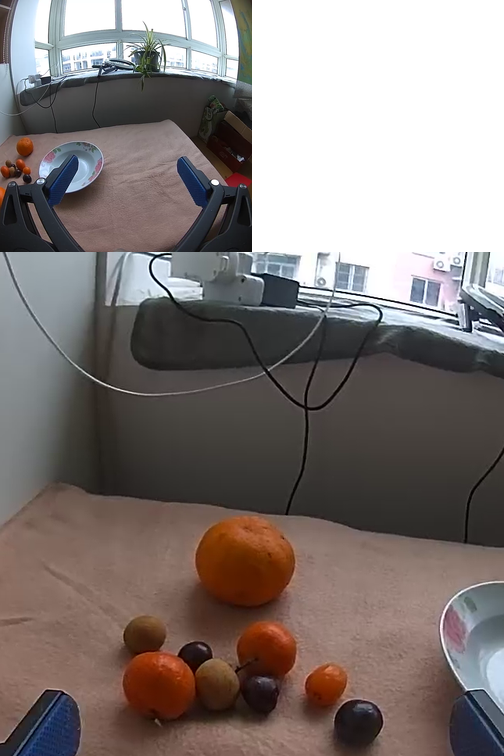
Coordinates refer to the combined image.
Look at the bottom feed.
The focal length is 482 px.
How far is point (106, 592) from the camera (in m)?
0.349
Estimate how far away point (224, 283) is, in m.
0.517
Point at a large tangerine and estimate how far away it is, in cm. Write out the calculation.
Position in the image: (246, 559)
Opposite edges: (200, 539), (288, 583)
Apparent size = √((288 - 200)² + (583 - 539)²) = 98 px
Real size ≈ 7.1 cm
Depth = focal length × real size / apparent size = 482 × 7.1 / 98 = 34.9 cm
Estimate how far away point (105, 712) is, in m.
0.256
